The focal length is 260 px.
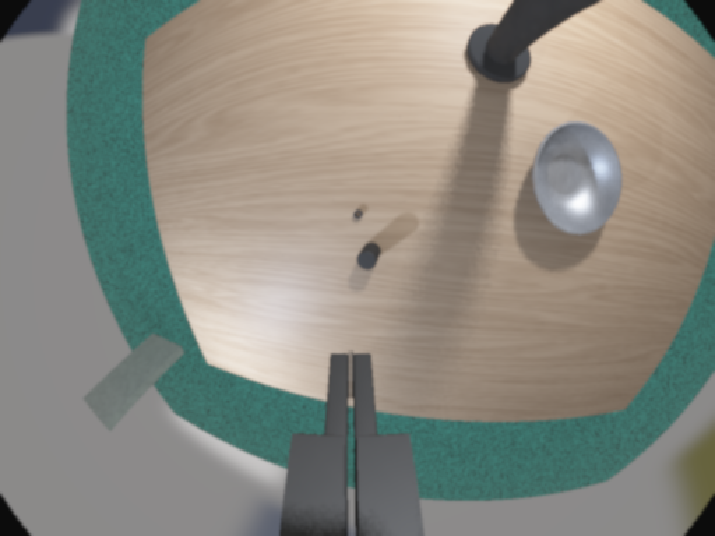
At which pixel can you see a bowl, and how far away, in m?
(577, 177), 0.274 m

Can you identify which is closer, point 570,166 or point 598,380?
point 570,166

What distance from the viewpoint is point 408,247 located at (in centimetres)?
39.9

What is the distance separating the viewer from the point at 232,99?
1.168 ft

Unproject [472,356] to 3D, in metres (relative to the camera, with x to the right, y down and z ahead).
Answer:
(0.224, 0.173, 0.458)

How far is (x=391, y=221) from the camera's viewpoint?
38.8 cm

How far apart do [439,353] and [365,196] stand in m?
0.324

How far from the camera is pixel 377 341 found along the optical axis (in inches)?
19.54

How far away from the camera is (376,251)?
388 mm

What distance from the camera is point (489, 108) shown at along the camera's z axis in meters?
0.279

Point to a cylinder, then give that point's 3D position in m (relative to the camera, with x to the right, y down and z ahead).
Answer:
(369, 256), at (0.017, -0.017, 0.377)

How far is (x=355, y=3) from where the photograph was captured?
24.6cm

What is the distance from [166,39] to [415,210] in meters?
0.665

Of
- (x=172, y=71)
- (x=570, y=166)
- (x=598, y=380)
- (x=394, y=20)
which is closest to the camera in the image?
(x=394, y=20)

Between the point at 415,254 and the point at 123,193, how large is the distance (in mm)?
2735

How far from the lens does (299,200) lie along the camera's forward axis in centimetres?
41.0

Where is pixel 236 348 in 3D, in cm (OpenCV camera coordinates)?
(-32.8, 21.8, 63.9)

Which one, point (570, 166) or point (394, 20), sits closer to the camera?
point (394, 20)

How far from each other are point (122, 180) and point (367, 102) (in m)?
2.647
